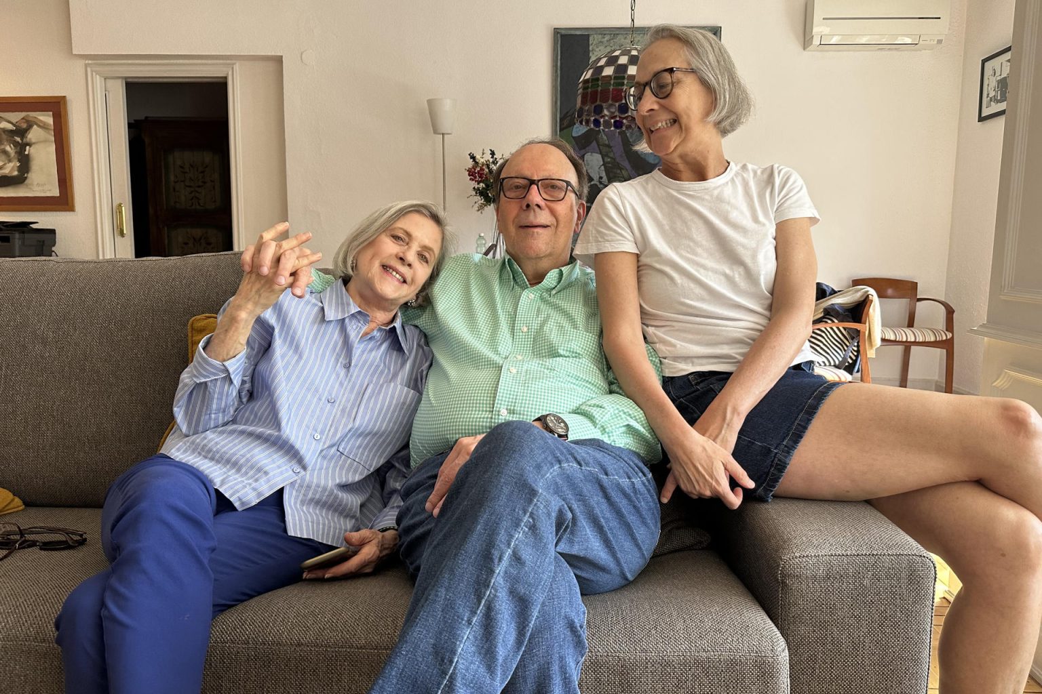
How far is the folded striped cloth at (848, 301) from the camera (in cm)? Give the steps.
Endpoints: (869, 286), (869, 358)
Actual size ≈ 28.8 cm
Size in pixels = 358 - 286 = 72 px
Focal length ≈ 810 px
Distance from the camera = focal length · actual size / size in pixels = 810 · 28.8 / 72 = 324.0 cm
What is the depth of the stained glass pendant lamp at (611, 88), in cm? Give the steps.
Endpoints: (615, 49), (615, 130)
Actual size ≈ 28.7 cm
Size in pixels = 130 - 49 = 81 px
Distance from the camera = focal length · actual size / size in pixels = 810 · 28.7 / 81 = 287.0 cm
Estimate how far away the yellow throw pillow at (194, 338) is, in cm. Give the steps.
Endpoints: (214, 313), (156, 452)
Actual size ≈ 30.8 cm
Size in pixels = √((214 - 156)² + (452 - 313)²) = 151 px
Distance from the camera = focal length · actual size / size in pixels = 810 · 30.8 / 151 = 165.2 cm
